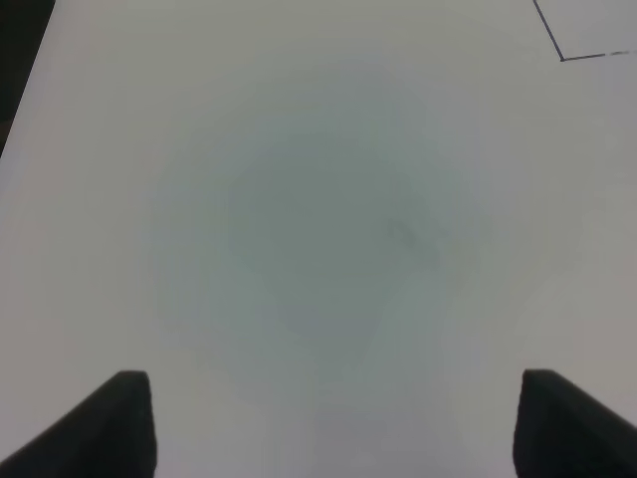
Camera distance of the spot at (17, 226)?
45.0 cm.
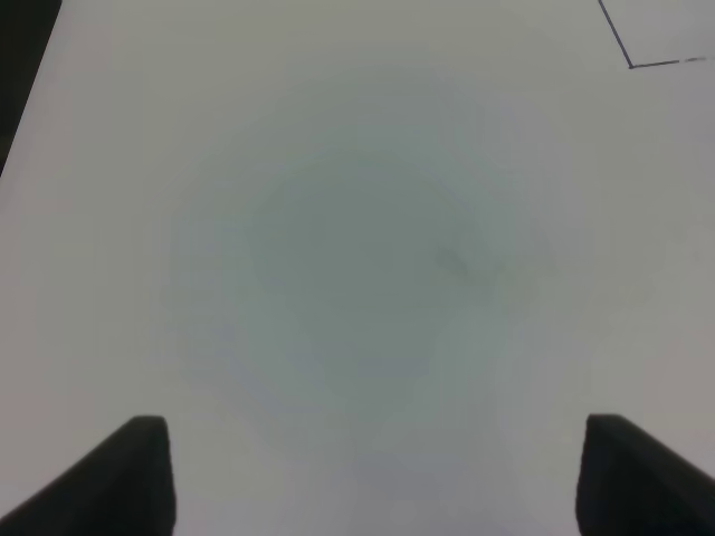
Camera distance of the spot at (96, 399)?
39.3 cm.
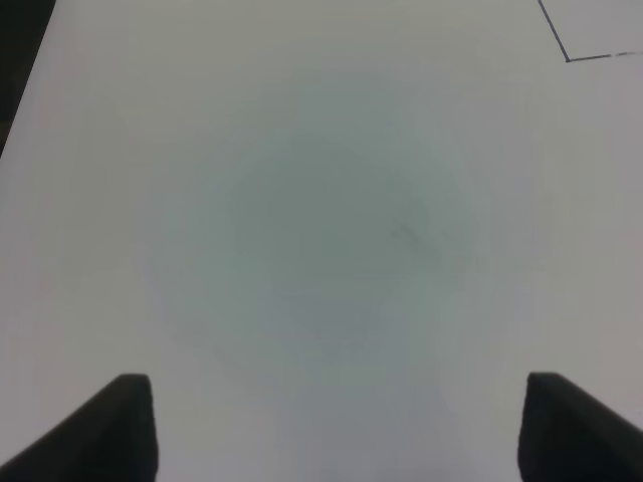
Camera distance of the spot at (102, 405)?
10.3 cm.
